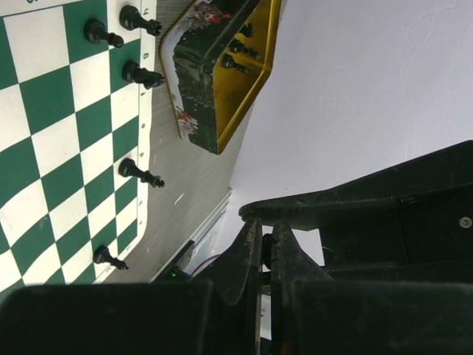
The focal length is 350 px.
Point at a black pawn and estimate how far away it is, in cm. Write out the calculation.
Location: (97, 34)
Opposite edges: (84, 26), (122, 45)
Span in the image = sqrt((122 - 84)**2 + (45 - 26)**2) = 42 px
Real span ~ 2.6 cm
Depth = focal length * real span / span in the image = 350 * 2.6 / 42 = 21.7 cm
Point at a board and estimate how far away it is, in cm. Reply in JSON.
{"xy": [40, 114], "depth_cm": 21.8}
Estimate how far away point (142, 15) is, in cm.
26.9
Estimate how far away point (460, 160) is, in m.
0.167
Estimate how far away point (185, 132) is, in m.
0.426
